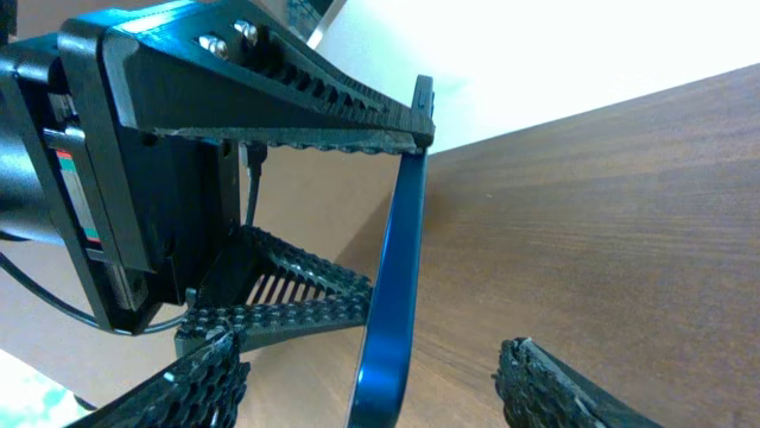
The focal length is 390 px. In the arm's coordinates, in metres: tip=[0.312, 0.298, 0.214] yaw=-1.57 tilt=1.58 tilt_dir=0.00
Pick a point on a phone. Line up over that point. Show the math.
Phone: at (398, 274)
Spot straight below the gripper: below the picture
Error right in the picture: about 0.021 m
Error up in the picture: about -0.004 m
Picture right, in the arm's axes = (cos(yaw), sin(yaw)) = (cos(-1.57), sin(-1.57)) = (0.001, -1.000)
Picture up, in the arm's axes = (-sin(yaw), cos(yaw)) = (1.000, 0.001)
Move = error right * picture right + error up * picture up = 0.021 * (0.001, -1.000) + (-0.004) * (1.000, 0.001) = (-0.004, -0.021) m
Target = tip + move = (0.312, 0.298) + (-0.004, -0.021) = (0.308, 0.277) m
Length of the move = sqrt((-0.004)^2 + (-0.021)^2) = 0.021 m
Lined up to begin with (within 0.02 m)? 0.021 >= 0.02, so no
